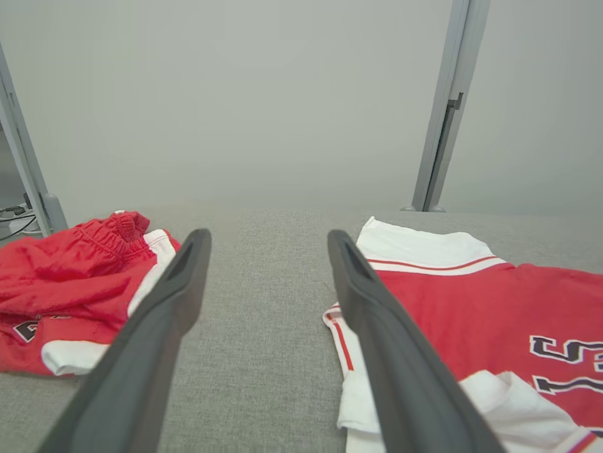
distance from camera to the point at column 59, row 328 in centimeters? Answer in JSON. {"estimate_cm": 21.6}
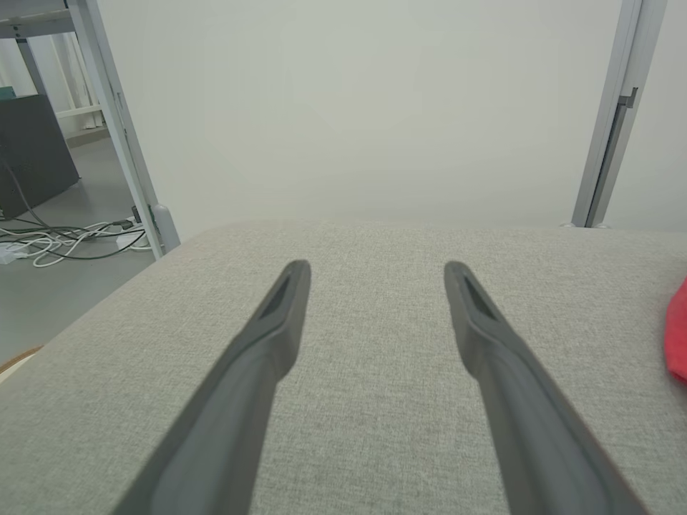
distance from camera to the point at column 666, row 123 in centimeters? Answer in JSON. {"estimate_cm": 53.2}
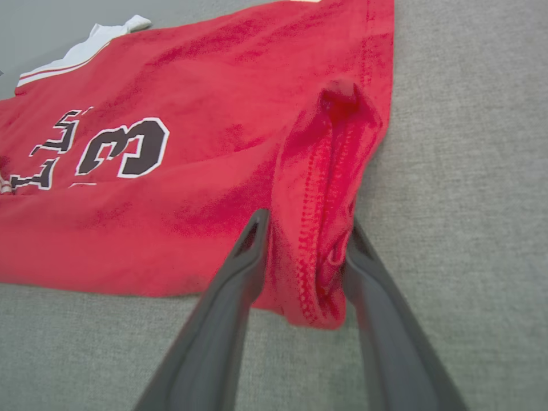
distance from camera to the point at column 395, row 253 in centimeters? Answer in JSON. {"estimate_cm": 11.0}
